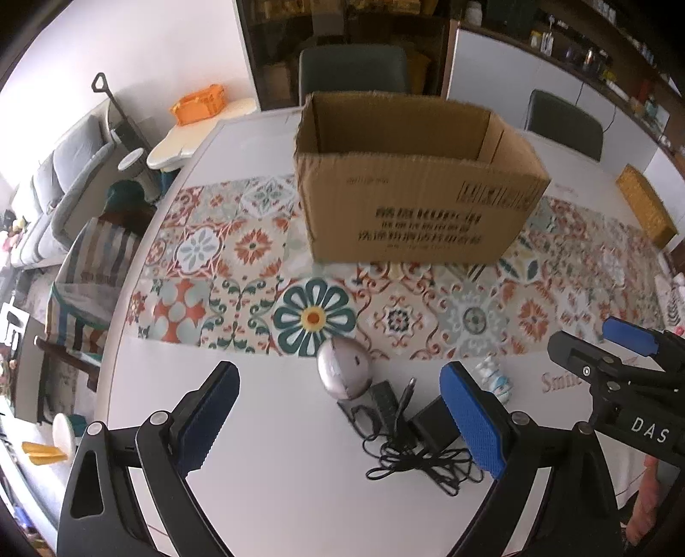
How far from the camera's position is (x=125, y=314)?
293 millimetres

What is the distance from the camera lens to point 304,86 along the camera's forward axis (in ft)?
2.24

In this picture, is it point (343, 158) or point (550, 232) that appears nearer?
point (343, 158)

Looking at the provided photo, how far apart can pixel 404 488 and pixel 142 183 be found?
5.569ft

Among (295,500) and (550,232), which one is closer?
(295,500)

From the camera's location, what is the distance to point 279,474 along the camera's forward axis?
209 millimetres

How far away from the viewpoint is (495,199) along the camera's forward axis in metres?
0.20

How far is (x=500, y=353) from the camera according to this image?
0.25 m

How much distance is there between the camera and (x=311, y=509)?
0.625 feet

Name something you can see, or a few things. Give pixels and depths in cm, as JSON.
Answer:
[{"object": "cardboard box", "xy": [411, 206], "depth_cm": 21.8}, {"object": "silver mouse", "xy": [343, 370], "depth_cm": 22.7}, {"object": "white table", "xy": [273, 492], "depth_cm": 19.9}]

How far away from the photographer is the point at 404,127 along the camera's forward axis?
0.28 metres

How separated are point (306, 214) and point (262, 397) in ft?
0.61

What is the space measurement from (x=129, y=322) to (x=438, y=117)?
0.50 metres

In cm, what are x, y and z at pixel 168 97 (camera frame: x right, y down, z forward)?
(-110.8, -124.6, 107.0)

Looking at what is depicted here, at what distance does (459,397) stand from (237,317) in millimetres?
258

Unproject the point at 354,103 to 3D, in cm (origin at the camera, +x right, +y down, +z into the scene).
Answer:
(1.7, -22.0, 25.2)

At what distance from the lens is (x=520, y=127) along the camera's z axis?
80.5cm

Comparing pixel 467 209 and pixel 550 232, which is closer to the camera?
pixel 467 209
